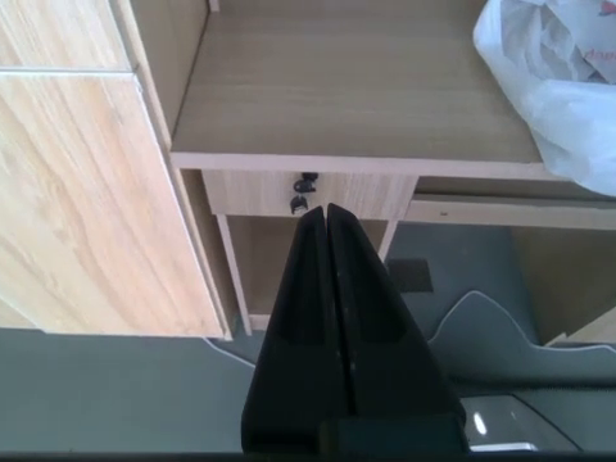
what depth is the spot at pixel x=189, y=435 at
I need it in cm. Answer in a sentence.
From the lens, the spot at pixel x=189, y=435 is about 99.0 cm away.
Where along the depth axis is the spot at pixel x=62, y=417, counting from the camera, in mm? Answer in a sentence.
From the viewpoint of this photo, the spot at pixel x=62, y=417 is 996 mm away.
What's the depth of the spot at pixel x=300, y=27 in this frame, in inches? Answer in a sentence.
The spot at pixel x=300, y=27 appears at a camera distance of 27.6 in.
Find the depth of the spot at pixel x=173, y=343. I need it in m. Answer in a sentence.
The camera sees the spot at pixel x=173, y=343 at a depth of 1.125 m.
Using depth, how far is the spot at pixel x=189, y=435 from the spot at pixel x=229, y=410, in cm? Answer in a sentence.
The actual distance between the spot at pixel x=189, y=435 and the spot at pixel x=229, y=410 is close to 10.8 cm.
